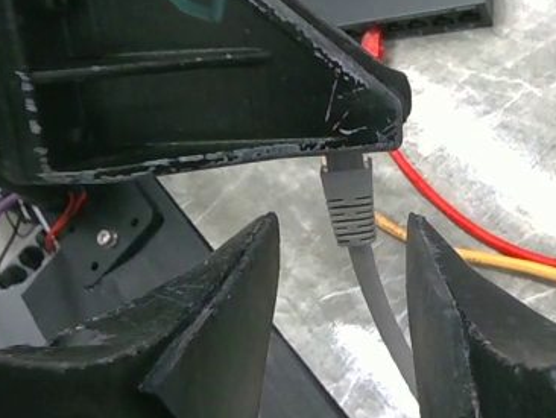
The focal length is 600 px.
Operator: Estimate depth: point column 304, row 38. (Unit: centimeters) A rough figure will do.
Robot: about 13 centimeters
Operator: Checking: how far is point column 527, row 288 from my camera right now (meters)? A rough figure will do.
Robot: about 0.29 meters
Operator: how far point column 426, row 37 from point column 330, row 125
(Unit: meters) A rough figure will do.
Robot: about 0.25 meters
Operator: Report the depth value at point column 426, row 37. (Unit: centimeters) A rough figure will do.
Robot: about 36 centimeters
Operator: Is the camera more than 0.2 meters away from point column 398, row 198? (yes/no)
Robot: yes
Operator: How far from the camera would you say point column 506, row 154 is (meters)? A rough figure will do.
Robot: about 0.31 meters
